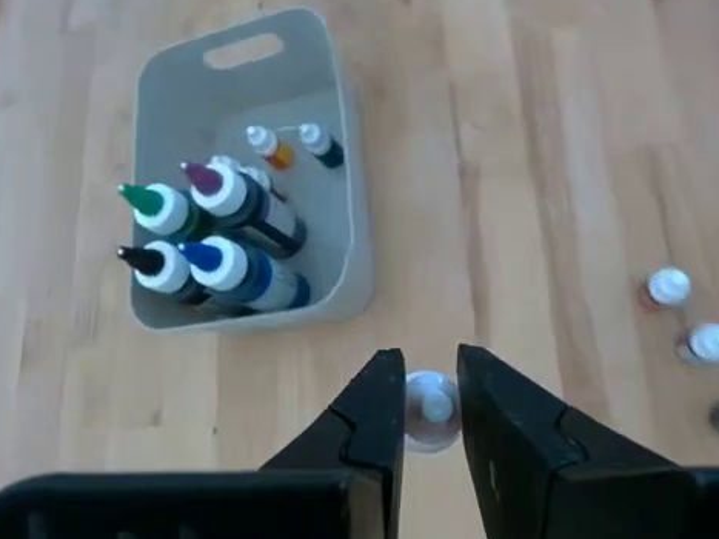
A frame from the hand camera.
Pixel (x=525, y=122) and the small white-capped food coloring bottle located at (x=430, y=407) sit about 28.9 cm from each other.
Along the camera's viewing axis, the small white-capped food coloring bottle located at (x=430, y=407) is 9.5 cm out.
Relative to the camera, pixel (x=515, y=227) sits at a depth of 32.1 cm.
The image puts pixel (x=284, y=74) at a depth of 36.2 cm.
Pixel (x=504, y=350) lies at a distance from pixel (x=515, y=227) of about 8.0 cm.
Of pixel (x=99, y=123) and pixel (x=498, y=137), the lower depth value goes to pixel (x=498, y=137).
